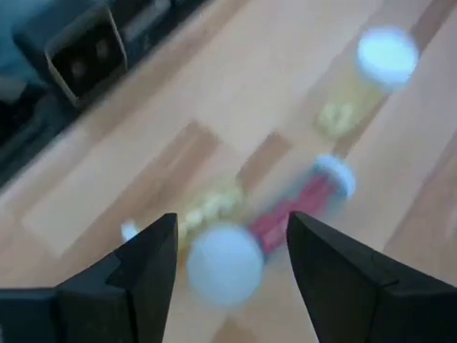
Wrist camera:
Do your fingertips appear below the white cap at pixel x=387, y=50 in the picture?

yep

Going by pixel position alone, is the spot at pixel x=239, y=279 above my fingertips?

nope

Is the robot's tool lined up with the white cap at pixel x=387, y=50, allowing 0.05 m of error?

nope

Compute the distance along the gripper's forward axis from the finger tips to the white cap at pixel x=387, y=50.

0.050 m

